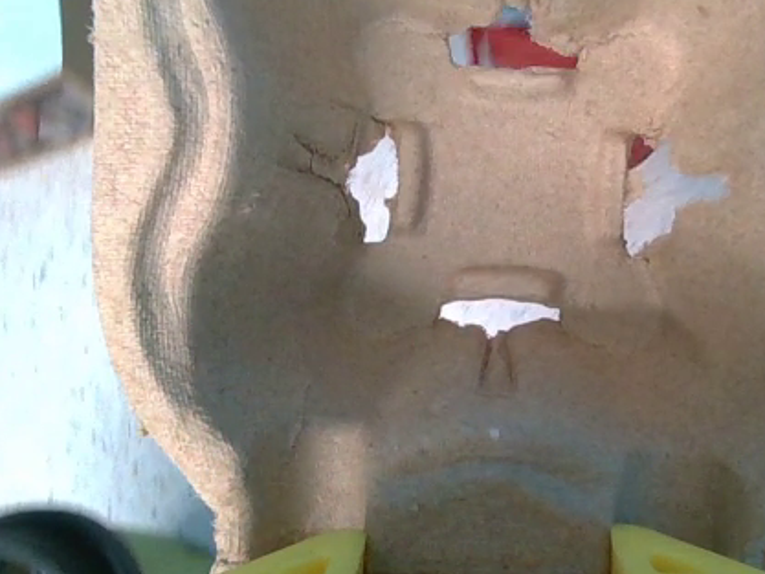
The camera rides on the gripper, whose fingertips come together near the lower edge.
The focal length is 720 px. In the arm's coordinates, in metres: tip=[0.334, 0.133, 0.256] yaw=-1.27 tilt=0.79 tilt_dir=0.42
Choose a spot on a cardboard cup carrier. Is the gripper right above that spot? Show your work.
Cardboard cup carrier: pixel (510, 200)
Going straight down, the gripper lands at: (486, 565)
Offset right in the picture ~ 0.002 m
Offset up in the picture ~ 0.061 m
Picture right, in the arm's axes = (cos(yaw), sin(yaw)) = (cos(-1.27), sin(-1.27)) = (0.296, -0.955)
Picture up, in the arm's axes = (-sin(yaw), cos(yaw)) = (0.955, 0.296)
Move = offset right * picture right + offset up * picture up = 0.002 * (0.296, -0.955) + 0.061 * (0.955, 0.296) = (0.059, 0.016) m
New position = tip + move = (0.334, 0.133) + (0.059, 0.016) = (0.393, 0.149) m
Distance to move = sqrt(0.059**2 + 0.016**2) = 0.061 m
Lined up (within 0.02 m)? 0.061 >= 0.02, so no
